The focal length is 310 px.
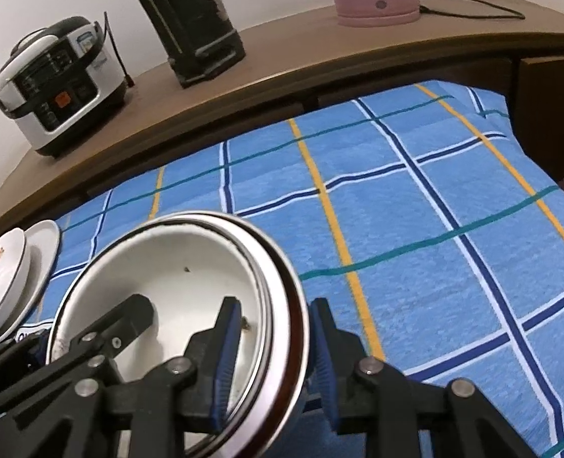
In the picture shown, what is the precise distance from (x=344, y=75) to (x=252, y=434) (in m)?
0.362

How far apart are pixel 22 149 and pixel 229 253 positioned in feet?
2.885

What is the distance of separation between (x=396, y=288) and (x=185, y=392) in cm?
14.3

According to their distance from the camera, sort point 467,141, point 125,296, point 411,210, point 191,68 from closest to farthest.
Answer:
point 125,296, point 411,210, point 467,141, point 191,68

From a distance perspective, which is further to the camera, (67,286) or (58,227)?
(58,227)

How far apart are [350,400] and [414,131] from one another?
25.7cm

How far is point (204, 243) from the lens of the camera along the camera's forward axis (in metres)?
0.132

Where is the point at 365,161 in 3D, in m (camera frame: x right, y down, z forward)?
(0.072, -0.058, 0.255)

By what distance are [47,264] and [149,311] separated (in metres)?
0.271

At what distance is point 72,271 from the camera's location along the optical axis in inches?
10.83

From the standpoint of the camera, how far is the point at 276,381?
82 millimetres

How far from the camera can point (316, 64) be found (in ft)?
1.053

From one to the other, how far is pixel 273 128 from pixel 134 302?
0.824 ft

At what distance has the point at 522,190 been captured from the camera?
187mm

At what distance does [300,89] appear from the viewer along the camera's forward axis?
339 mm

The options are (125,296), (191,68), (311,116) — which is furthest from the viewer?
(191,68)

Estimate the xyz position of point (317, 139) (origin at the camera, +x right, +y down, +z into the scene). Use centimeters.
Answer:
(3.5, -8.7, 29.3)

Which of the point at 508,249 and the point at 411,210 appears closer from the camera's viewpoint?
the point at 508,249

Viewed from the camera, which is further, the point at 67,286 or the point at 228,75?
the point at 228,75

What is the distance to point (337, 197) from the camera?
238mm

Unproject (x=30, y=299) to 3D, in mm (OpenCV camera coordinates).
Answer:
(-297, 83, 271)

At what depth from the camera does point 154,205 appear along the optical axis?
301 millimetres

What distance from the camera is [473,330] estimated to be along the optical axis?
0.472ft
